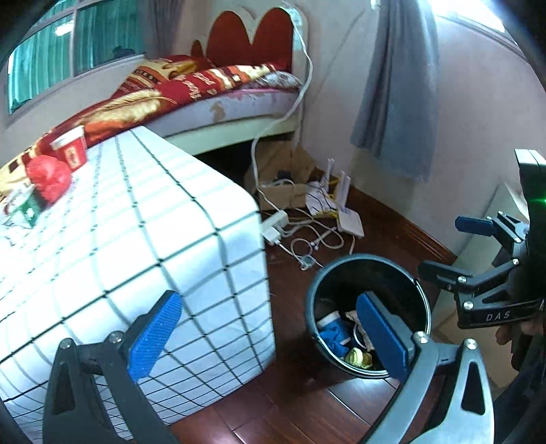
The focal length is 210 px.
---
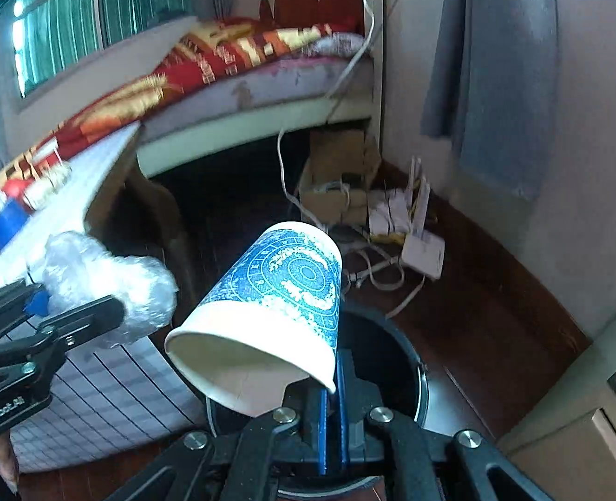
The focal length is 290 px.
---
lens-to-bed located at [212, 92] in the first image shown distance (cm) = 57.8
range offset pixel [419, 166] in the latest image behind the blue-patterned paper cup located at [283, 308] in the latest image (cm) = 73.4
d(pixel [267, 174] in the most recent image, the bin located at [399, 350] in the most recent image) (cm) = 95.5
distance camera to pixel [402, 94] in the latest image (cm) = 79.1
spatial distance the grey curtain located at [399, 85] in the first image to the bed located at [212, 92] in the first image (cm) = 60.2
